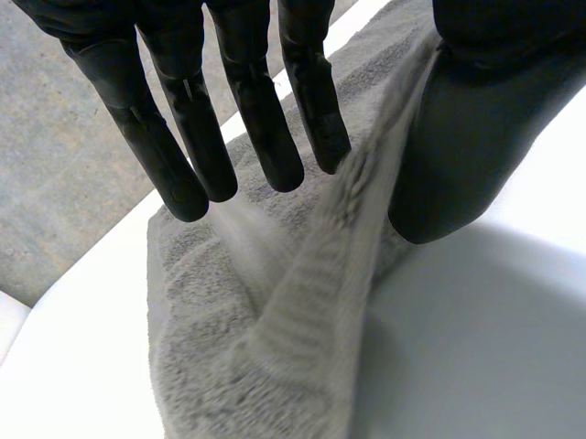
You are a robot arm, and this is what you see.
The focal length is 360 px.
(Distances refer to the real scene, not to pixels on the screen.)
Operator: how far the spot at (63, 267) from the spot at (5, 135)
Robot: 22.7 cm.
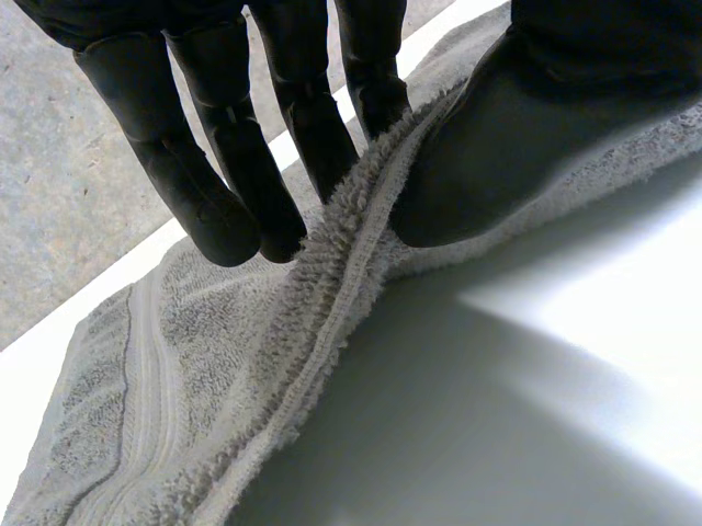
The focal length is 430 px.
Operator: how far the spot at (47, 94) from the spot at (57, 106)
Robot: 1.6 cm.
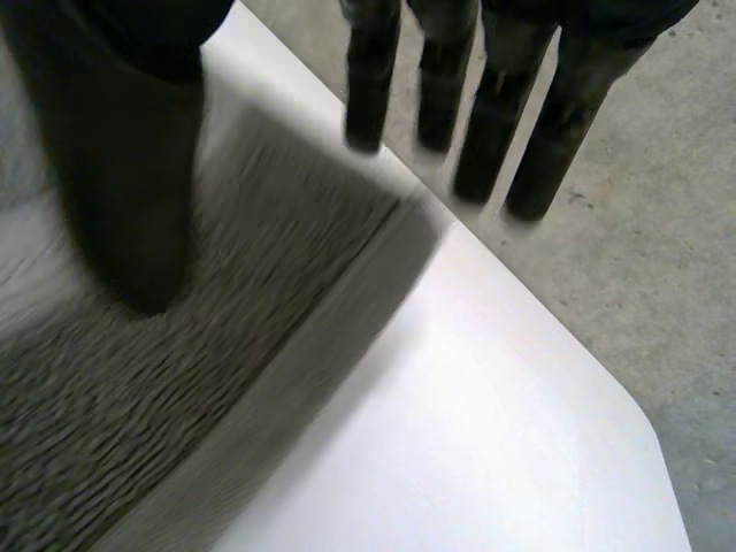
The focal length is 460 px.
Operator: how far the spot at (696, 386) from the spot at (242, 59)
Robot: 58.7 cm.
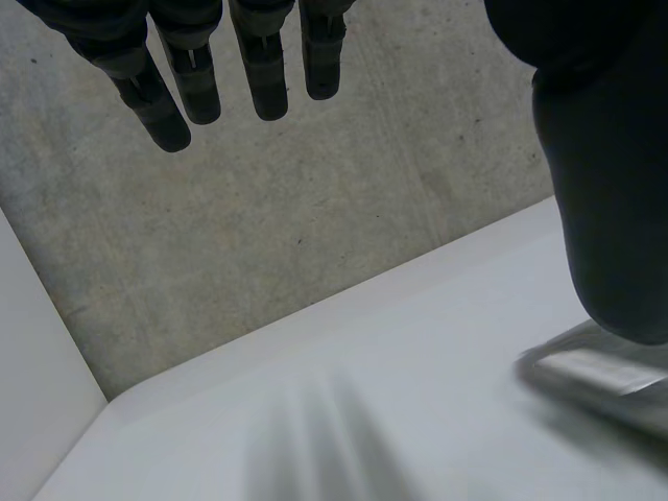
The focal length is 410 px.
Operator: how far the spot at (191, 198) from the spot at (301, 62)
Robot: 26.0 cm.
